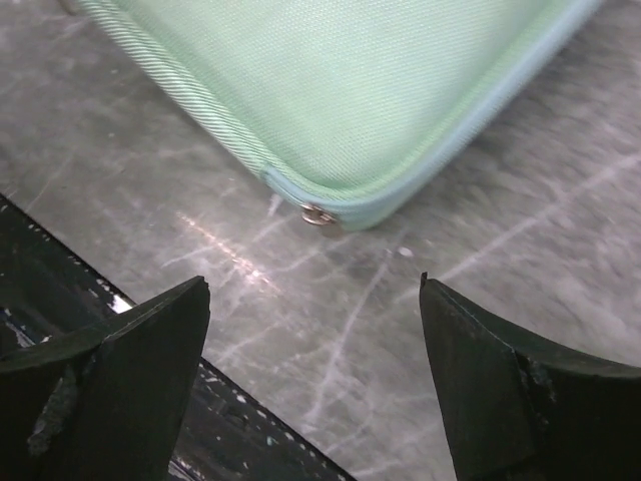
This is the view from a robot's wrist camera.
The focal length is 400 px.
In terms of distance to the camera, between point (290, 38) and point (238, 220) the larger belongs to point (238, 220).
